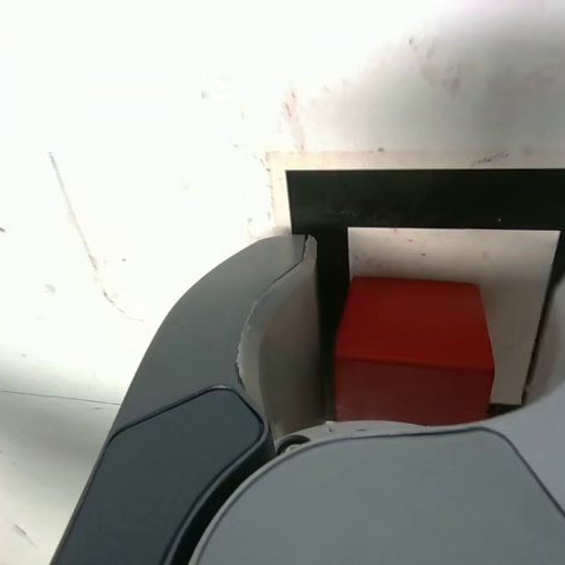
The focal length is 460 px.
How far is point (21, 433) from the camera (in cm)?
24.4
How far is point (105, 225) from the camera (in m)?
0.161
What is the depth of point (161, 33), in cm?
12.4
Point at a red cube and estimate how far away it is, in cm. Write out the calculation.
Position in the image: (414, 361)
Endpoints: (336, 348), (491, 355)
Apparent size = √((491 - 336)² + (355 - 348)²) = 155 px
Physical size ≈ 3.9 cm
Depth = focal length × physical size / apparent size = 460 × 3.9 / 155 = 11.6 cm
